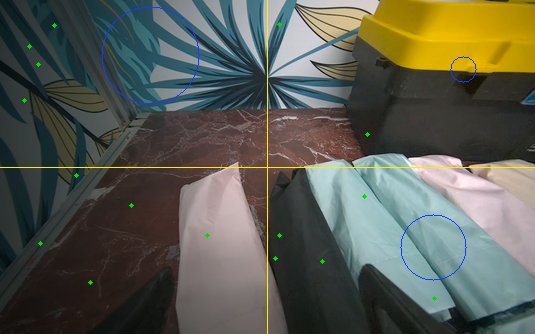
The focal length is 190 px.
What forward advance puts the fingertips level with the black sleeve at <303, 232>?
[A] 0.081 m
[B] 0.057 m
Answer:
B
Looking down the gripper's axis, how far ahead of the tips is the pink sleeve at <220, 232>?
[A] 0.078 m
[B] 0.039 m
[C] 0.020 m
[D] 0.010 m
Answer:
A
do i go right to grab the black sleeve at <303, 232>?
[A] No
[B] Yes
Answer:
B
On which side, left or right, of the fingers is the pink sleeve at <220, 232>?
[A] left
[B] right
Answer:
A
